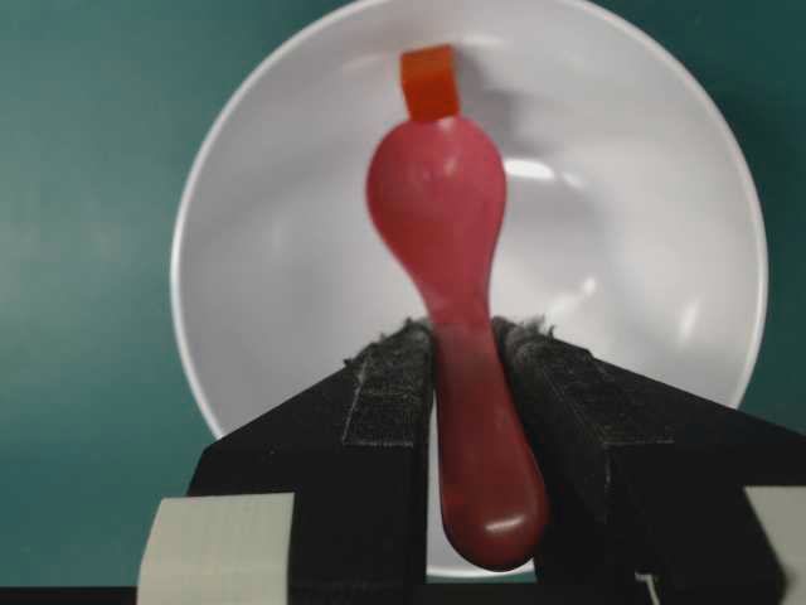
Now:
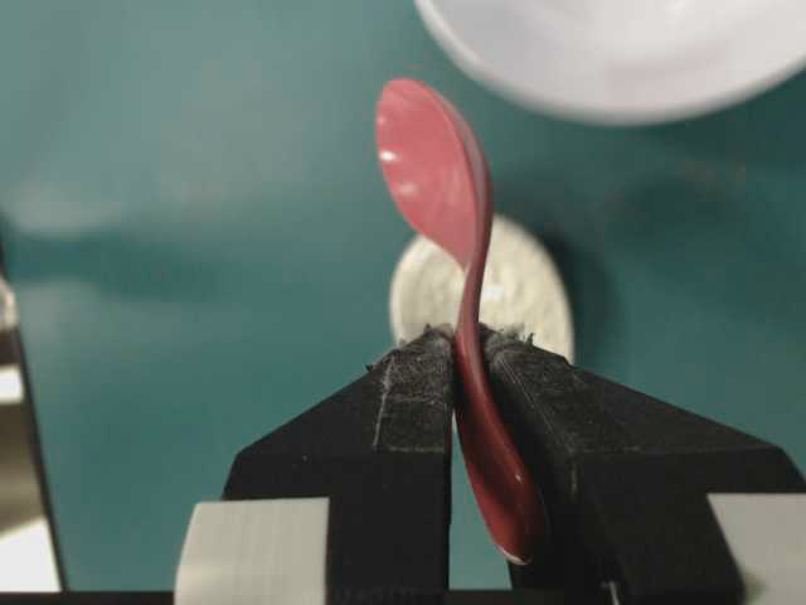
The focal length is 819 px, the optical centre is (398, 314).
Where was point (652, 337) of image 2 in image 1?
out of view
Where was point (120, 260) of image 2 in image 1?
out of view
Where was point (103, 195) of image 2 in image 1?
out of view
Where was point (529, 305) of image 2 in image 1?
out of view
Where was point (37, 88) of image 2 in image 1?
out of view
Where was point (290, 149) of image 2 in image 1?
[42, 393]
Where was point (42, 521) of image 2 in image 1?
out of view
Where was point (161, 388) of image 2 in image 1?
out of view
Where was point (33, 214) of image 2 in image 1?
out of view
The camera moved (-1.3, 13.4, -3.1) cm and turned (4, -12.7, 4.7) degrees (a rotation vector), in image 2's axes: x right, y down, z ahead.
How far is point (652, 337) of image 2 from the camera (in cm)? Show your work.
Same point in image 1: out of view, so can't triangulate
Depth ≈ 29.8 cm
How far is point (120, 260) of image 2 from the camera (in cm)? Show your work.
Same point in image 1: out of view, so can't triangulate
Depth ≈ 39.3 cm
